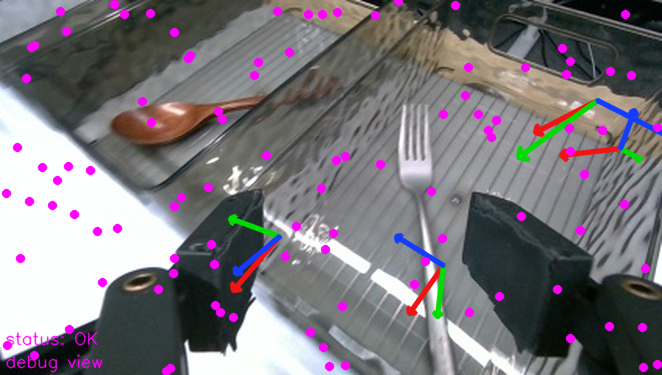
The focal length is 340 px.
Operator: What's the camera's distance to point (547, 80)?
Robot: Seen from the camera, point (547, 80) lies at a depth of 26 cm.
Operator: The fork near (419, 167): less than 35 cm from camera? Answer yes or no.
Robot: Yes
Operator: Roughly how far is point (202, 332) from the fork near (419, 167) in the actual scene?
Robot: Measured point to point, point (202, 332) and the fork near (419, 167) are 20 cm apart.
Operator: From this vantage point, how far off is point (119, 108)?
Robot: From the viewpoint of this photo, point (119, 108) is 29 cm away.
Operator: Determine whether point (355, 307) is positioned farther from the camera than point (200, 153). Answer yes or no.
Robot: Yes
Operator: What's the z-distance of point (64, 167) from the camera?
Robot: In this image, the depth of point (64, 167) is roughly 26 cm.
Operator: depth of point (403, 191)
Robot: The camera sees point (403, 191) at a depth of 24 cm.
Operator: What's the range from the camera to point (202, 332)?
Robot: Looking through the camera, point (202, 332) is about 7 cm away.
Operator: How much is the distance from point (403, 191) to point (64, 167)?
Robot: Point (64, 167) lies at a distance from point (403, 191) of about 26 cm.
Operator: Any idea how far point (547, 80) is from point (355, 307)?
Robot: The estimated distance from point (355, 307) to point (547, 80) is 23 cm.
